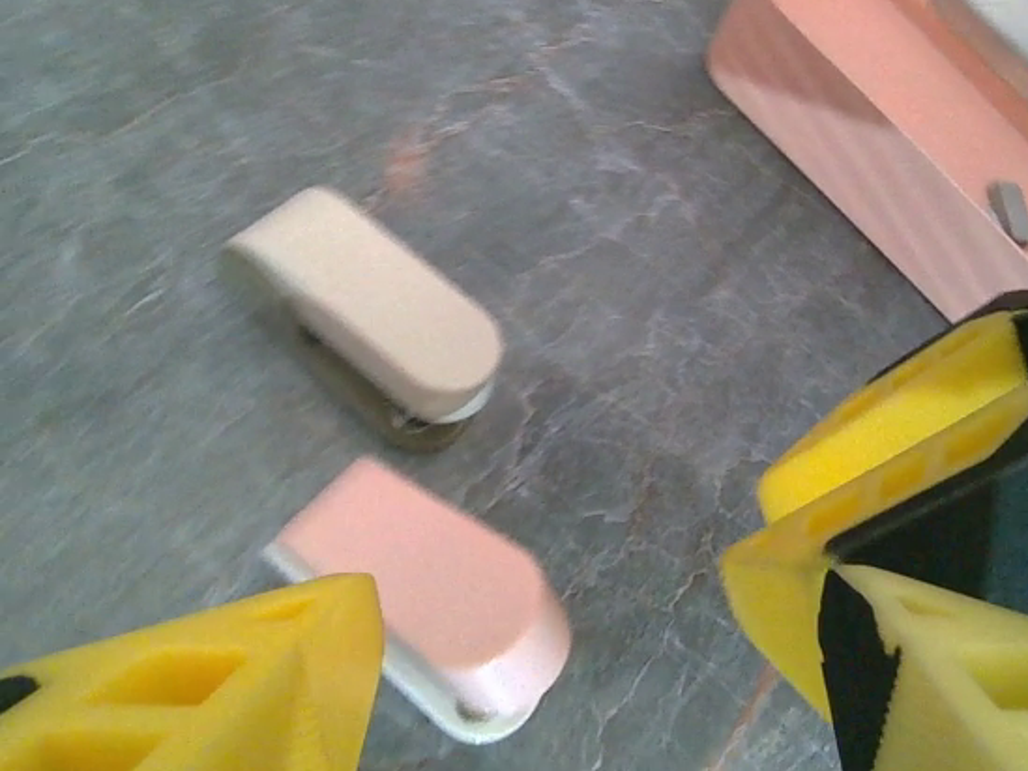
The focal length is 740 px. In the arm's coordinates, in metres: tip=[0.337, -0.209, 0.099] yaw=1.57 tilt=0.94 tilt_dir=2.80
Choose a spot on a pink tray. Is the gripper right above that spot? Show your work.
Pink tray: pixel (843, 90)
Going straight down, the gripper lands at: (536, 616)
Error right in the picture ≈ 0.100 m
Error up in the picture ≈ 0.151 m
Picture right, in the arm's axes = (cos(yaw), sin(yaw)) = (cos(1.57), sin(1.57)) = (0.001, 1.000)
Picture up, in the arm's axes = (-sin(yaw), cos(yaw)) = (-1.000, 0.001)
Move = error right × picture right + error up × picture up = 0.100 × (0.001, 1.000) + 0.151 × (-1.000, 0.001) = (-0.151, 0.100) m
Target = tip + move = (0.337, -0.209) + (-0.151, 0.100) = (0.186, -0.109) m
Distance to move = √((-0.151)² + 0.100²) = 0.181 m
Lined up (within 0.02 m)? 0.181 ≥ 0.02, so no
